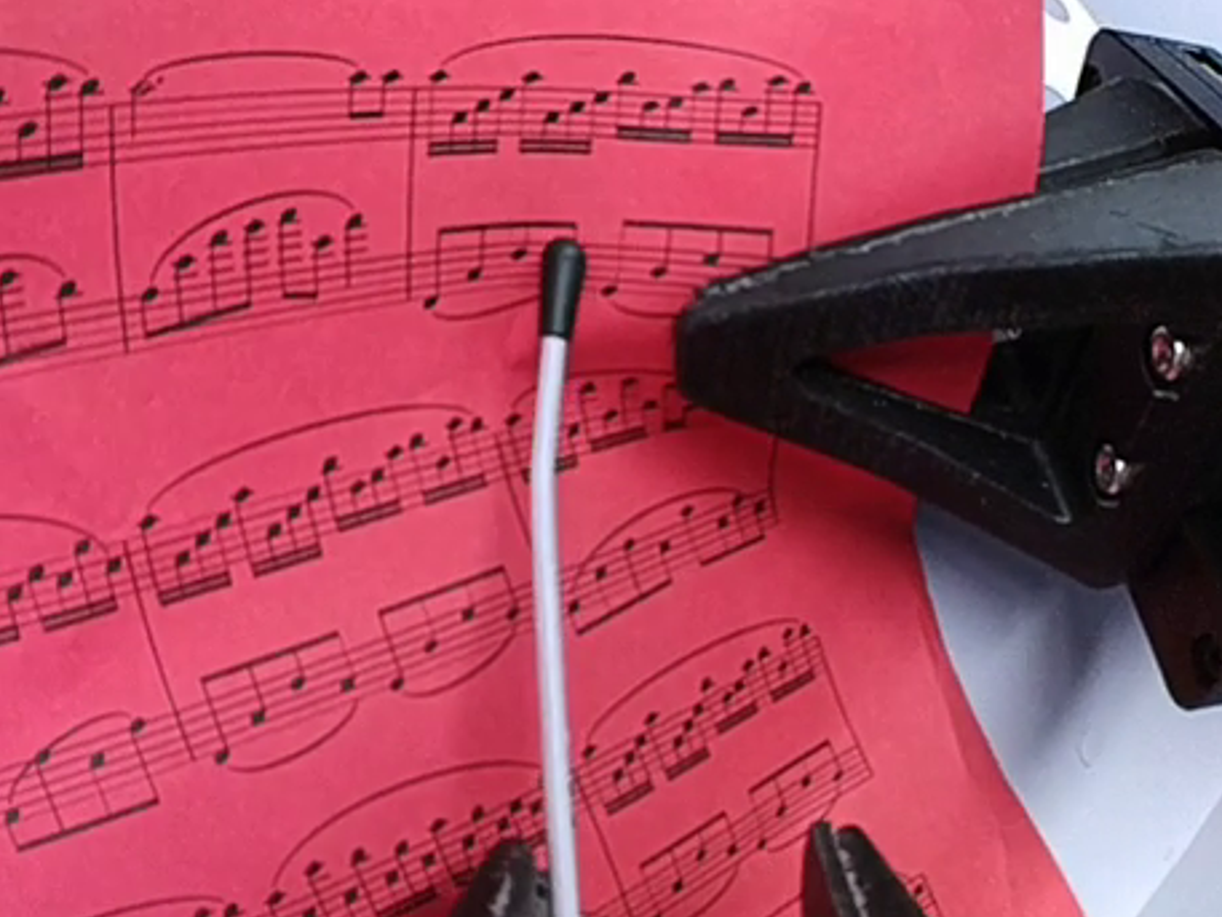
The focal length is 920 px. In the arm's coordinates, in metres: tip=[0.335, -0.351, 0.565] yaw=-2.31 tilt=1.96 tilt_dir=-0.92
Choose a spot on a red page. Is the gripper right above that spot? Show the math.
Red page: pixel (239, 52)
Spot straight below the gripper: (681, 869)
Gap right in the image ≈ -0.005 m
Gap up in the image ≈ -0.011 m (measured in the arm's xy plane; from this camera angle, the point appears above the landing spot)
Image right, in the arm's axes = (cos(yaw), sin(yaw)) = (cos(-2.31), sin(-2.31)) = (-0.674, -0.739)
Image up, in the arm's axes = (-sin(yaw), cos(yaw)) = (0.739, -0.674)
Move = gap right × image right + gap up × image up = -0.005 × (-0.674, -0.739) + (-0.011) × (0.739, -0.674) = (-0.005, 0.011) m
New position = tip + move = (0.335, -0.351) + (-0.005, 0.011) = (0.330, -0.340) m
Distance to move = √((-0.005)² + 0.011²) = 0.012 m
Lined up (within 0.02 m)? 0.012 < 0.02, so yes
